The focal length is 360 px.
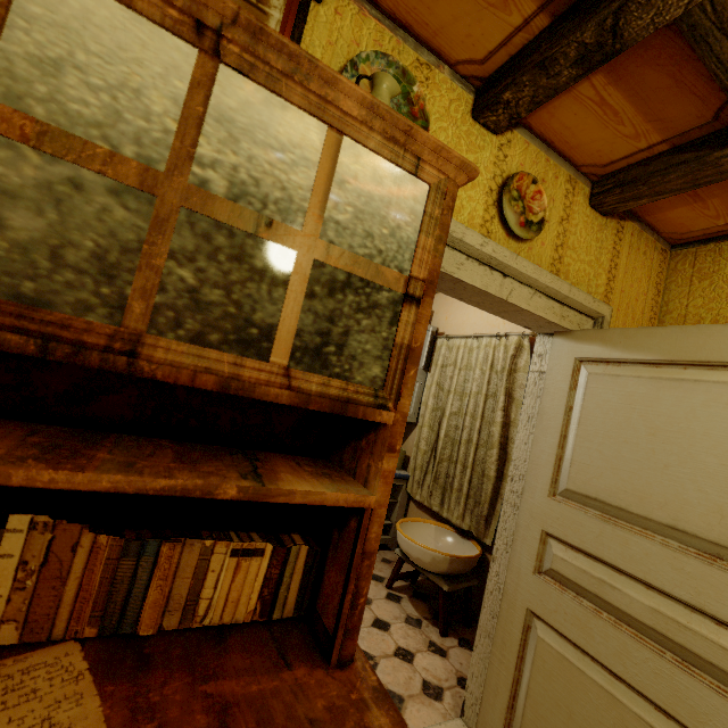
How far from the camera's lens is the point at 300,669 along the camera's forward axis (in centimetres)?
81

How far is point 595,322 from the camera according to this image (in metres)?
1.93

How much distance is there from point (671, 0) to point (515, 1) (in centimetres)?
44

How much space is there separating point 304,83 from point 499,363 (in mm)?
2804

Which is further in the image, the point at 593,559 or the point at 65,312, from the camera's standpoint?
the point at 593,559

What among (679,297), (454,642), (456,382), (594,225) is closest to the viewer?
(594,225)

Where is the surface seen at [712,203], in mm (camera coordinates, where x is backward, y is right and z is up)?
(-1867, 1788, 826)

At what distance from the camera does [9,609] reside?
0.70 meters

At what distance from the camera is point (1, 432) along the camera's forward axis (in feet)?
2.28

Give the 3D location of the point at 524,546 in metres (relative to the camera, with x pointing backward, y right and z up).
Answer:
(-1.79, 0.79, -0.90)

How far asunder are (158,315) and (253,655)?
767mm

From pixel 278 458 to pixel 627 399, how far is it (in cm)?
147

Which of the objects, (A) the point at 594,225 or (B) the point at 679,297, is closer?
(A) the point at 594,225

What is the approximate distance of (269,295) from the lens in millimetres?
727

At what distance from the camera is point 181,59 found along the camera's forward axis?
64cm

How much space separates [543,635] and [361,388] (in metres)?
1.62

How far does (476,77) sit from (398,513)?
3.64 metres

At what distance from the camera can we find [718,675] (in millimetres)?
1153

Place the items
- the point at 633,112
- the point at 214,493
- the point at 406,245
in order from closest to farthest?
the point at 214,493 → the point at 406,245 → the point at 633,112

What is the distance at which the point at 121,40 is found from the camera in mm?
599

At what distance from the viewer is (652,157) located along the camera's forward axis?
1.67 meters

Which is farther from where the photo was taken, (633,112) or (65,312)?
(633,112)

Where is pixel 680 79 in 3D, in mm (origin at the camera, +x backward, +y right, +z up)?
(-1301, 1132, 1018)
